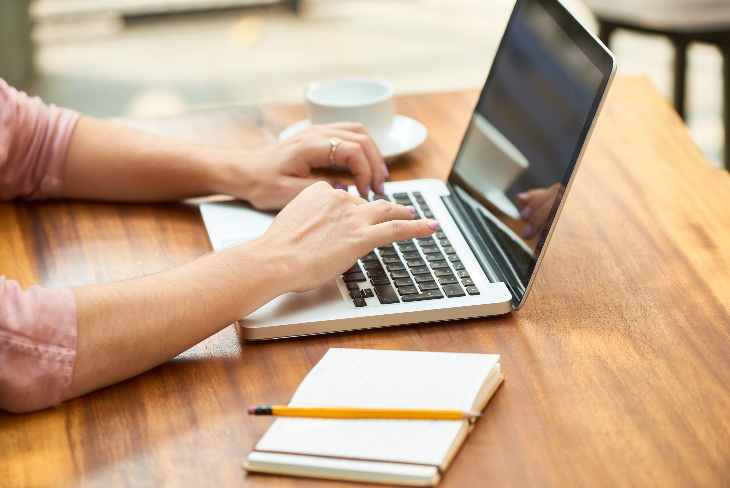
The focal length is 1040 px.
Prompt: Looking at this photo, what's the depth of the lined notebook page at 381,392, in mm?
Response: 777 mm

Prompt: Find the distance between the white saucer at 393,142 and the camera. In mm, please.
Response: 1180 mm

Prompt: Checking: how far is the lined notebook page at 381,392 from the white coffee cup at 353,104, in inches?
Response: 18.0 in

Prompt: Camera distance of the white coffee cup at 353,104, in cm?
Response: 115.0 cm

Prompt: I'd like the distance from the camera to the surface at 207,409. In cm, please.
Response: 79.5 cm

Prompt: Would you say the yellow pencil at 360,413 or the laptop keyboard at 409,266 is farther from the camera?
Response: The laptop keyboard

